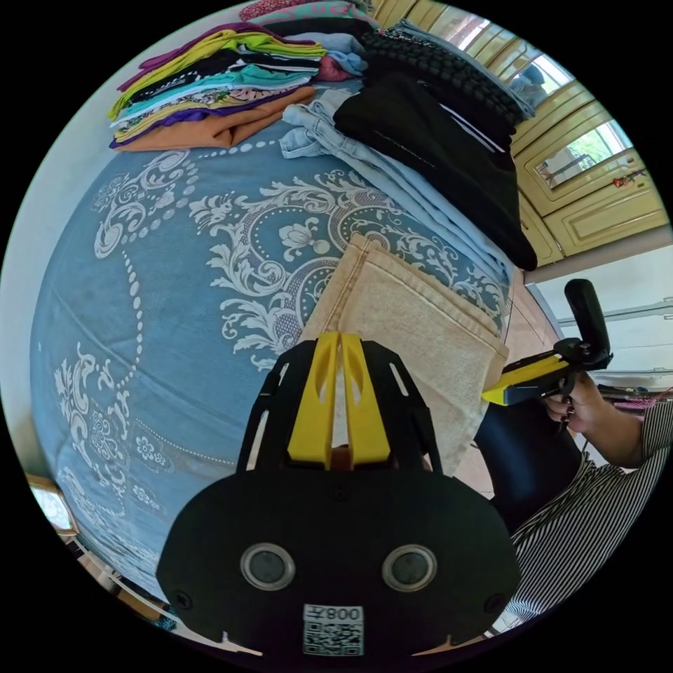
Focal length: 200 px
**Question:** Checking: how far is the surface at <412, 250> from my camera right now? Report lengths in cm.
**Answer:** 25.8 centimeters.

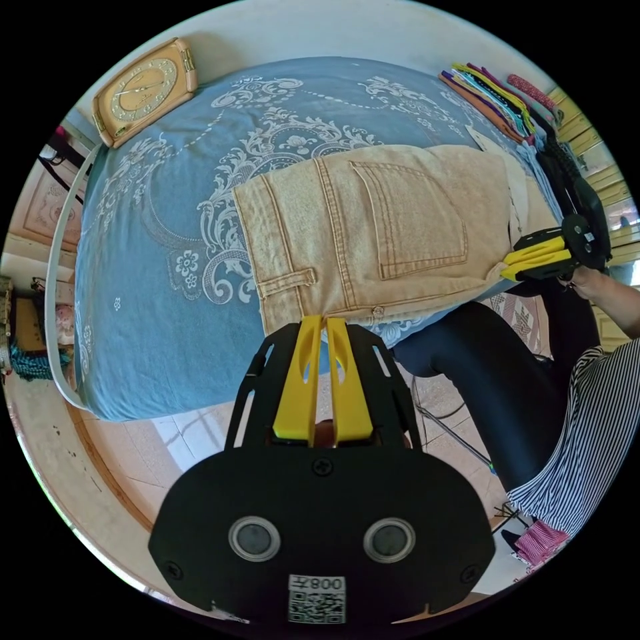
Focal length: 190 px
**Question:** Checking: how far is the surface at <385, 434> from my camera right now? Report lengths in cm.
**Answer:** 6.1 centimeters.

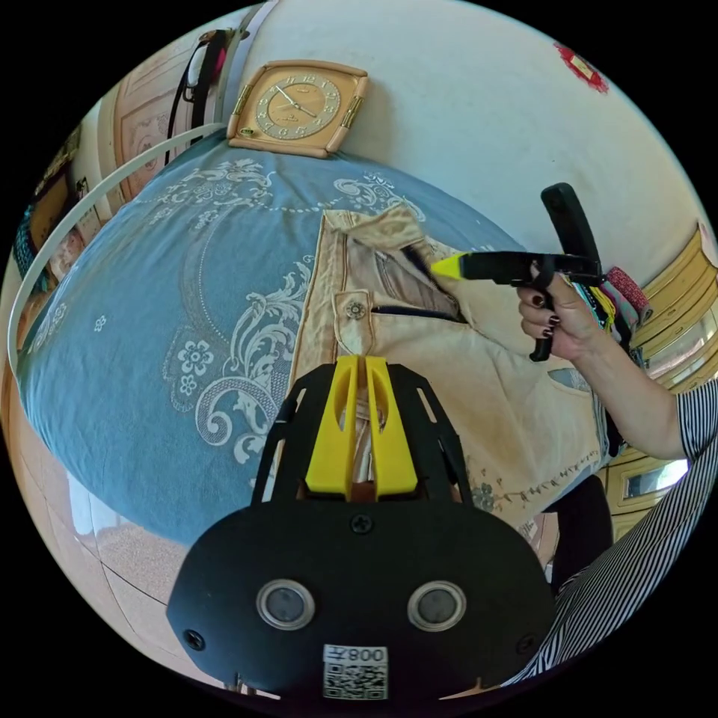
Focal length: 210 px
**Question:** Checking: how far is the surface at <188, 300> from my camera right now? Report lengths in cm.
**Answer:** 23.2 centimeters.

